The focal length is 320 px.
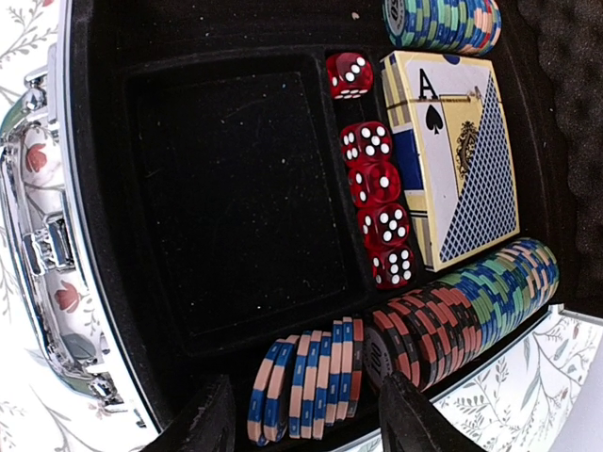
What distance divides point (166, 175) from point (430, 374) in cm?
11.6

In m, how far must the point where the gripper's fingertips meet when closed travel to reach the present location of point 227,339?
0.034

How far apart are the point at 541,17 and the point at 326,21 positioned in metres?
0.118

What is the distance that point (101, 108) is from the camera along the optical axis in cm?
7.6

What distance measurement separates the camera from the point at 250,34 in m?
0.114

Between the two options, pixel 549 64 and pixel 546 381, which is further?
pixel 546 381

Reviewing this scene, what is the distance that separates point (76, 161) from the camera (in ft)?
0.226

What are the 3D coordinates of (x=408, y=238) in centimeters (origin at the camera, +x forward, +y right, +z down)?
(12.5, 4.2, 0.6)

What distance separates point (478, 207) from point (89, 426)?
19.5 cm

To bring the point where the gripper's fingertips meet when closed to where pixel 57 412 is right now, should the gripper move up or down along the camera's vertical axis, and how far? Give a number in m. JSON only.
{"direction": "down", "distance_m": 0.028}

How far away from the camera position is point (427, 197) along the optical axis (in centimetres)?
11.8

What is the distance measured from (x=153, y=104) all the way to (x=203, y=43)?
31mm

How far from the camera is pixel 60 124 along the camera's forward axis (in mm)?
70

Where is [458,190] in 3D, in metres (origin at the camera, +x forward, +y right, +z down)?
(0.122, 0.064, -0.014)

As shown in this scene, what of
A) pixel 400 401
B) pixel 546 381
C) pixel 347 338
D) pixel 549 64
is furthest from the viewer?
pixel 546 381

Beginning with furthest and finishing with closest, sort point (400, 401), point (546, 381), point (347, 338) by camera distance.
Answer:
point (546, 381) → point (347, 338) → point (400, 401)

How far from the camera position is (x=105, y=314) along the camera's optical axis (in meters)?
0.073

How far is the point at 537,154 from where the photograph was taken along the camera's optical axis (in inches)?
5.04

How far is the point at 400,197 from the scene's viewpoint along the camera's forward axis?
0.416ft

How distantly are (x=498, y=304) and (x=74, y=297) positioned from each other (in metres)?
0.166

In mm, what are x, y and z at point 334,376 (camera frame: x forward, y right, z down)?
(91, 10, 47)

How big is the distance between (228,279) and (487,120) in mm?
132

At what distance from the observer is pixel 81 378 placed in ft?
0.316

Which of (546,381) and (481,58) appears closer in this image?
(481,58)

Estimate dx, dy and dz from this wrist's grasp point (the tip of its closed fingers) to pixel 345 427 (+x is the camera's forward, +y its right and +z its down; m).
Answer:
(0.014, 0.015, 0.026)

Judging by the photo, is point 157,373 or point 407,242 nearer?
point 157,373

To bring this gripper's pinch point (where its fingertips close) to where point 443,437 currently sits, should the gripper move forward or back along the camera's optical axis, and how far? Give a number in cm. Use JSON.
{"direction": "back", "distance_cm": 3.8}
